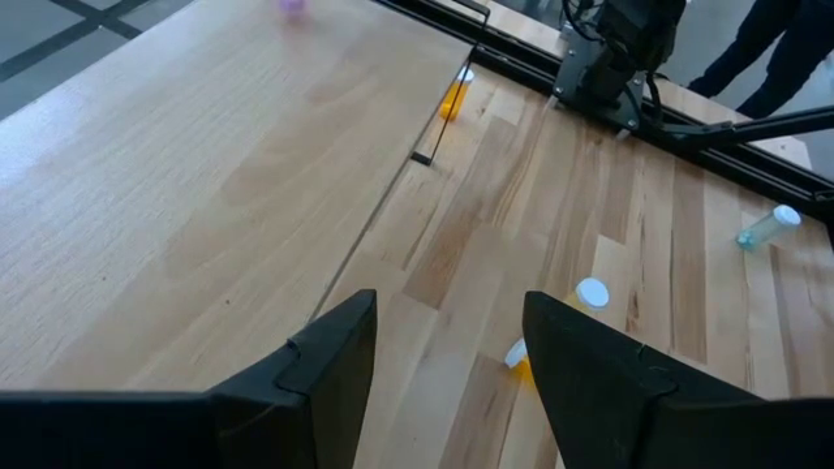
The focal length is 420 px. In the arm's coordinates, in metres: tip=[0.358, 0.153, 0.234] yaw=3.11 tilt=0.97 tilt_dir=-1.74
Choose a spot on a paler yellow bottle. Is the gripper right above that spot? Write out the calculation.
Paler yellow bottle: pixel (587, 298)
Where the gripper would land: (397, 404)
Offset right in the image ~ 0.170 m
Offset up in the image ~ 0.112 m
Image right, in the arm's axes = (cos(yaw), sin(yaw)) = (cos(3.11), sin(3.11)) = (-1.000, 0.032)
Image up, in the arm's axes = (-sin(yaw), cos(yaw)) = (-0.032, -1.000)
Move = offset right * image right + offset up * image up = 0.170 * (-1.000, 0.032) + 0.112 * (-0.032, -1.000) = (-0.174, -0.107) m
Goal = tip + move = (0.358, 0.153) + (-0.174, -0.107) = (0.184, 0.046) m
Distance to move = sqrt((-0.174)**2 + (-0.107)**2) = 0.204 m
Lined up (within 0.02 m)? 0.204 >= 0.02, so no
